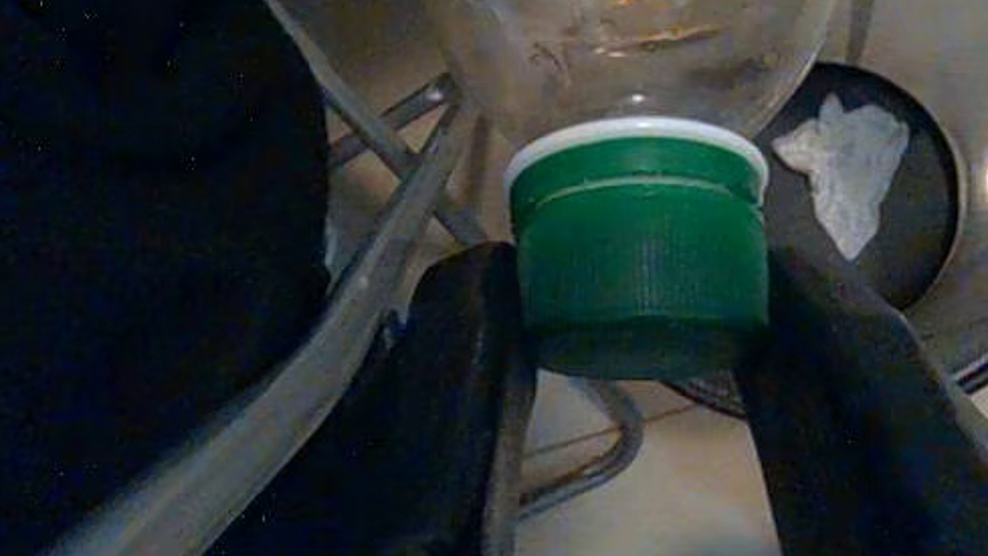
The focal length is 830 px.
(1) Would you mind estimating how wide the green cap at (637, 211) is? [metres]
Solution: About 0.026 metres
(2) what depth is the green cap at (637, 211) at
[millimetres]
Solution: About 82 millimetres
